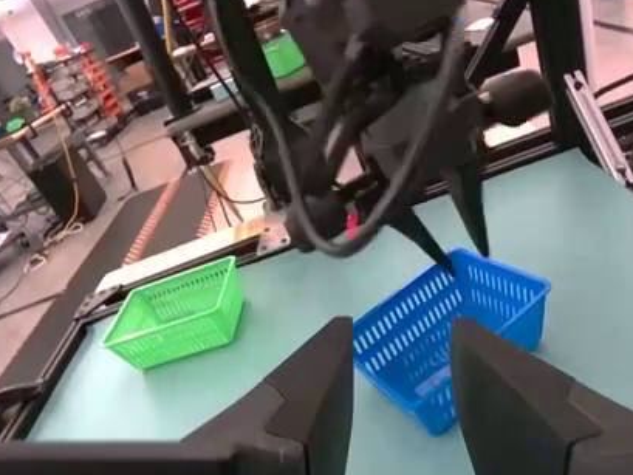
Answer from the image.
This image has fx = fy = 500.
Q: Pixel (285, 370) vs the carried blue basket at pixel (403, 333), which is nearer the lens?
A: pixel (285, 370)
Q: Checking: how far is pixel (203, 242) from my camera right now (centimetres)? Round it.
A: 86 cm
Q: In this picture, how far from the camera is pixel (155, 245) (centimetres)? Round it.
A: 324 cm
